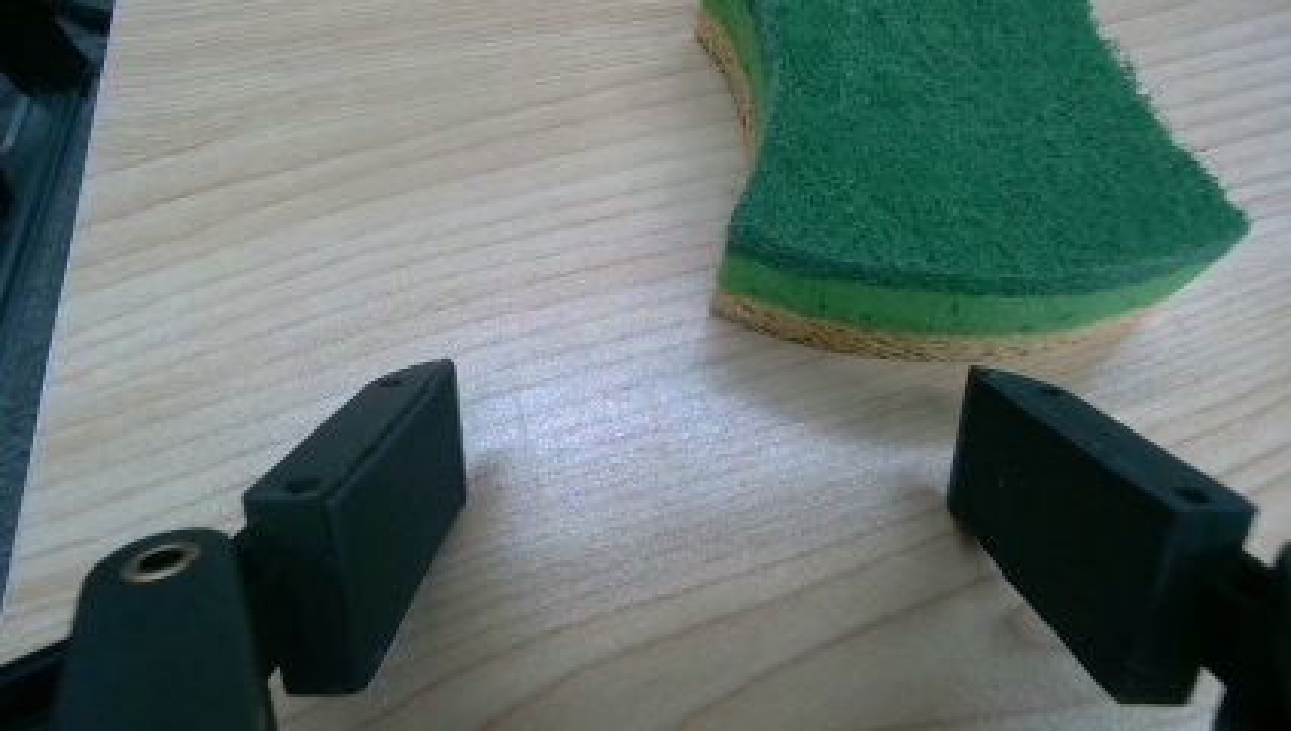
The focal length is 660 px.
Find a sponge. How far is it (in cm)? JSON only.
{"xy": [960, 169], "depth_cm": 10.0}
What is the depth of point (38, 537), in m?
0.101
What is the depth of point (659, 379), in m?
0.115
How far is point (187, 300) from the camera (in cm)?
12.1
